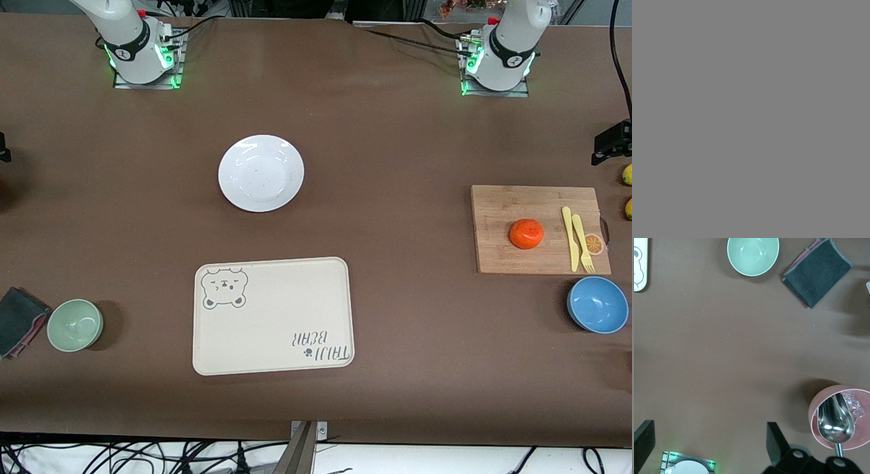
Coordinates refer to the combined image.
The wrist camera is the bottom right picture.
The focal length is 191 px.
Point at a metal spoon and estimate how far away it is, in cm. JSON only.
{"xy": [835, 421], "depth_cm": 55.4}
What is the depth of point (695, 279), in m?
0.511
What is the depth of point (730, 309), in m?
0.532
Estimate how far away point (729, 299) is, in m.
0.524
